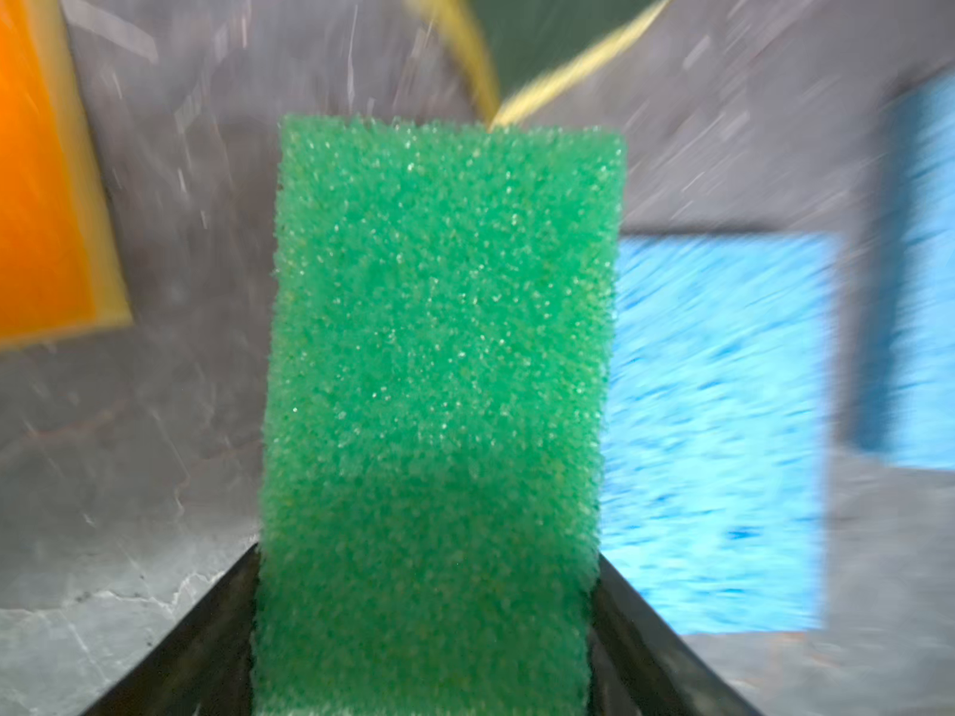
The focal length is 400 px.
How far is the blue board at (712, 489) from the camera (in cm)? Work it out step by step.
True span ≈ 12.2 cm
Edges: (706, 631), (724, 237)
Span in the image = √((724 - 706)² + (631 - 237)²) = 394 px
Distance = focal length × true span / span in the image = 400 × 12.2 / 394 = 12.4 cm
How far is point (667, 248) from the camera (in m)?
0.128
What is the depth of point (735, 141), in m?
0.142
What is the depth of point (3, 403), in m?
0.144
